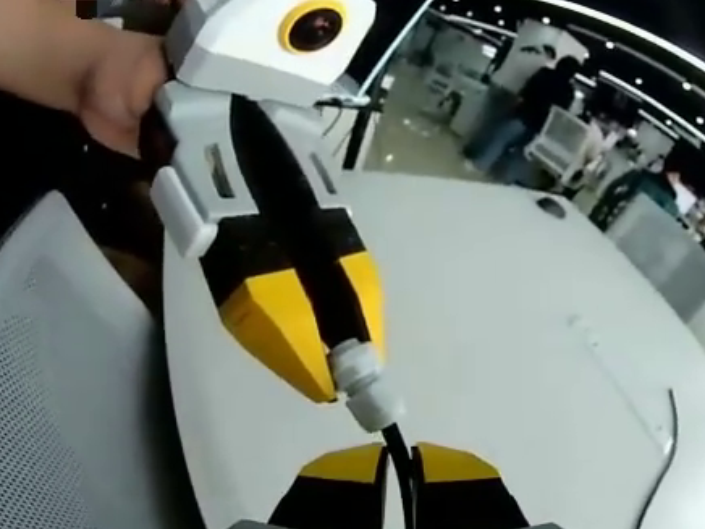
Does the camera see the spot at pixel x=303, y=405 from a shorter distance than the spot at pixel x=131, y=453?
no
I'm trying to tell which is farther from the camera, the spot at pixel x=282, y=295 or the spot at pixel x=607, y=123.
the spot at pixel x=607, y=123
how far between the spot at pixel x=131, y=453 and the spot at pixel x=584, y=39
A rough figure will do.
567 cm
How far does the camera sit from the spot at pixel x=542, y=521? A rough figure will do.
23 cm
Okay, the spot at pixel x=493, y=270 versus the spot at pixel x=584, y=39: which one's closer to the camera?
the spot at pixel x=493, y=270
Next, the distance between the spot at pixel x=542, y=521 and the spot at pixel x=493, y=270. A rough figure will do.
40 cm
